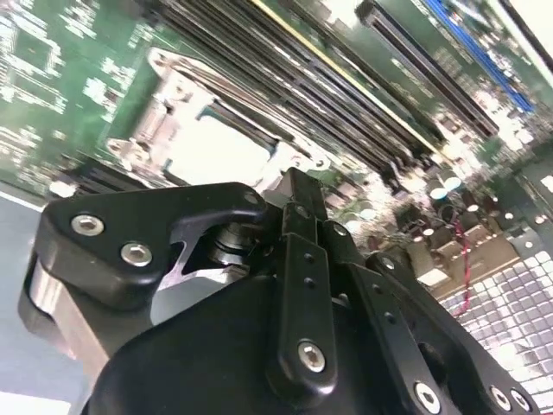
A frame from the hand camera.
Compare the depth of pixel (403, 259) and the cpu seen at (215, 149); which is closer to the camera?
=> cpu seen at (215, 149)
What's the distance to pixel (69, 92) from the camera position in millimetres? Just the number.
=> 160
What distance is pixel (538, 43) from the camera at in millimetres? Just the number.
=> 79
farther from camera: pixel (334, 22) or pixel (459, 132)?
=> pixel (459, 132)
How far back from the lens is pixel (136, 179) in millimetres? Just the number.
=> 195
What is the distance between the camera and pixel (539, 350) in millimetres? Just the number.
=> 168
